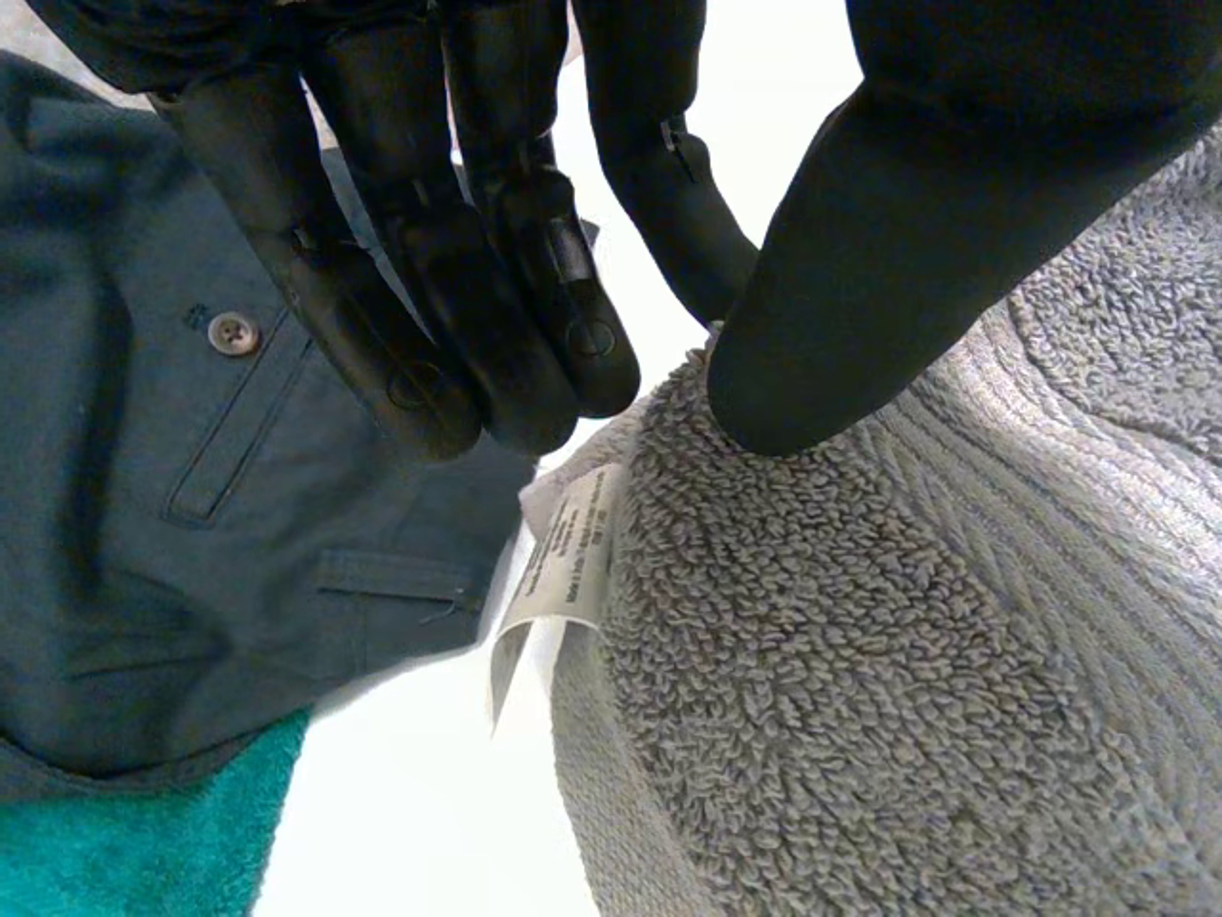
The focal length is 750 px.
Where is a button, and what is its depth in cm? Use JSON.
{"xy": [231, 333], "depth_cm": 25.1}
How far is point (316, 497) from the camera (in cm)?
24.9
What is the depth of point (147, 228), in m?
0.247
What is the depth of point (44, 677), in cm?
21.9
